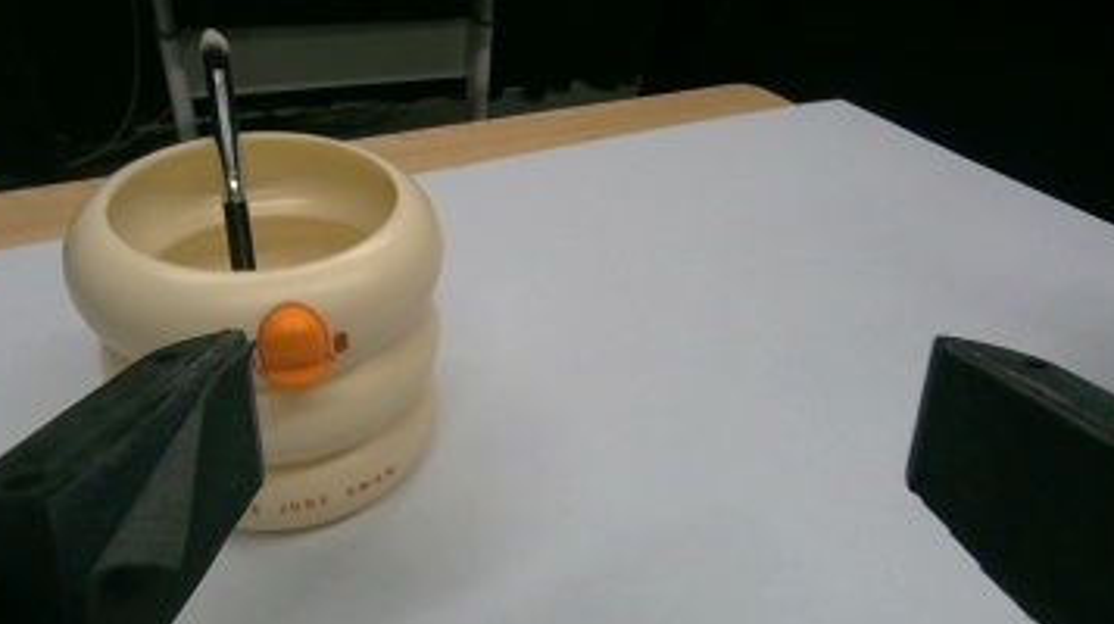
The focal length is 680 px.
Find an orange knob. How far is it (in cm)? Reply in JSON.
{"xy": [294, 341], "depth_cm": 16.2}
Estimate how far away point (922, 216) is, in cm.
45.3
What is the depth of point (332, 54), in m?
1.63
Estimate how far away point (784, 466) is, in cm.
26.6
